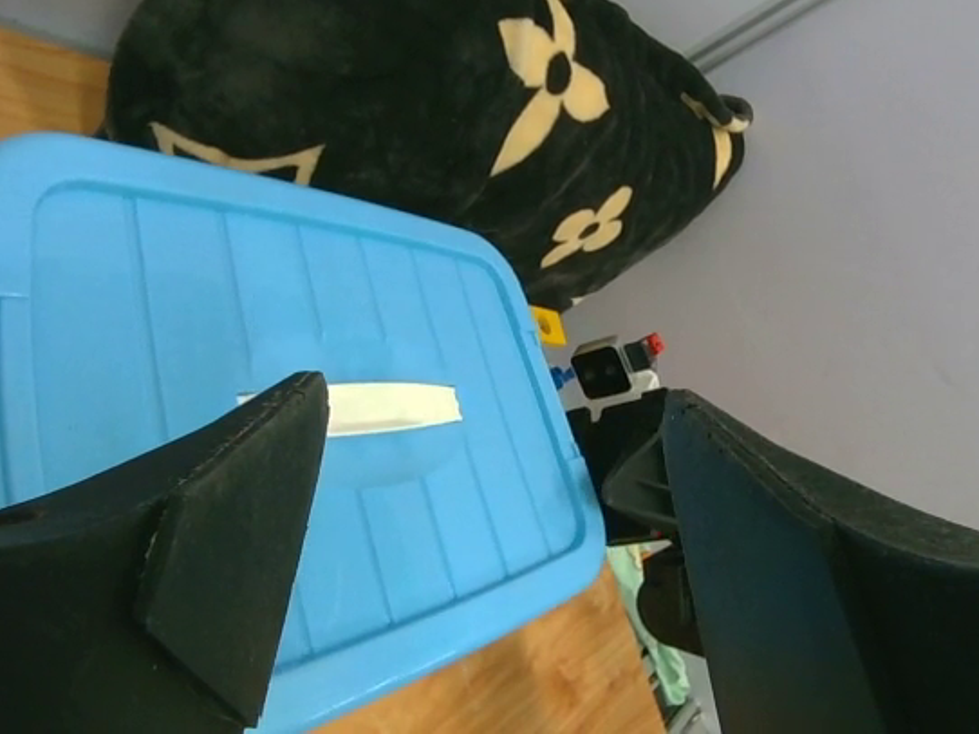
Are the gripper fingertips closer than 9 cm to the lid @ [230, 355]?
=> No.
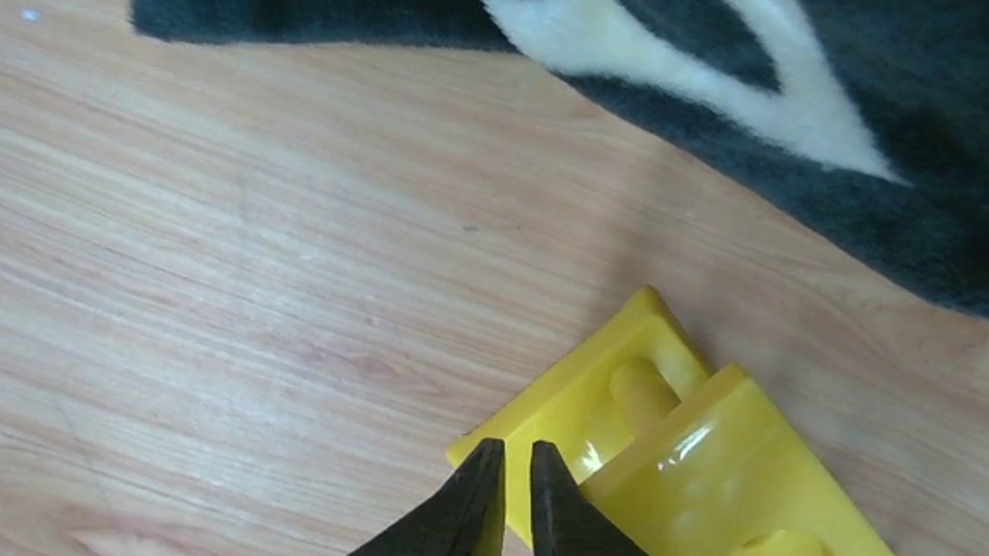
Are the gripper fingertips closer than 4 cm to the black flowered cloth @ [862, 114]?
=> No.
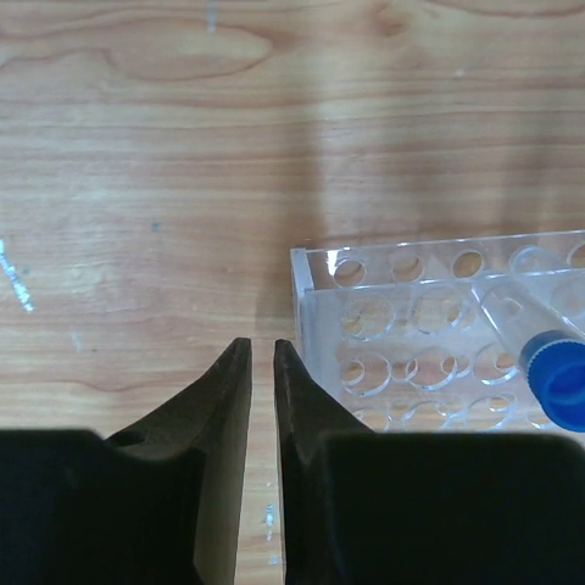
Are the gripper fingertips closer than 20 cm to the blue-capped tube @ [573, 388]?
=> Yes.
